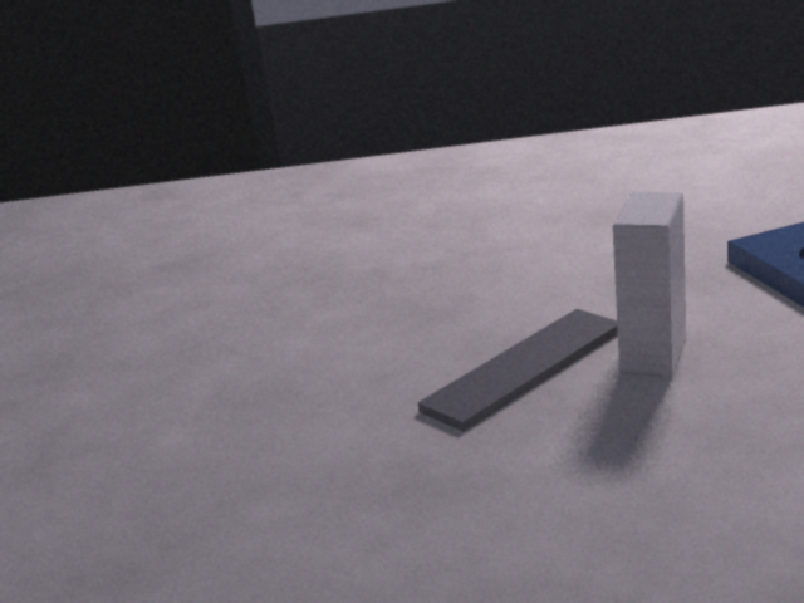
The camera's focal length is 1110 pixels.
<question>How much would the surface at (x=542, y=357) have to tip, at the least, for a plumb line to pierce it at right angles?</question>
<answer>0°</answer>
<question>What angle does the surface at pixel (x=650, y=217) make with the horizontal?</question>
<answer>0°</answer>
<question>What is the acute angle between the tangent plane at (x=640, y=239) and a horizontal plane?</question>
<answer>90°</answer>
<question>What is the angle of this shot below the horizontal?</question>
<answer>25°</answer>
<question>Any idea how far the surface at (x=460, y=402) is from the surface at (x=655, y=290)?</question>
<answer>9.4 cm</answer>
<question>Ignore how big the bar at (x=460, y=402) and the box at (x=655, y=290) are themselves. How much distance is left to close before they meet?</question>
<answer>0.7 cm</answer>
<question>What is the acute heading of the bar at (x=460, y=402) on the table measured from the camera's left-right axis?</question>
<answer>43°</answer>
